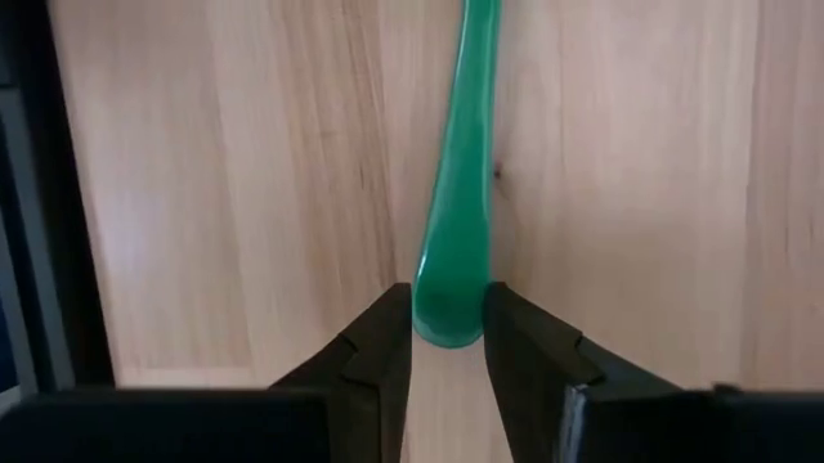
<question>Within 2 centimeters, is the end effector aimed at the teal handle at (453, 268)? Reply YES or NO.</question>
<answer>YES</answer>
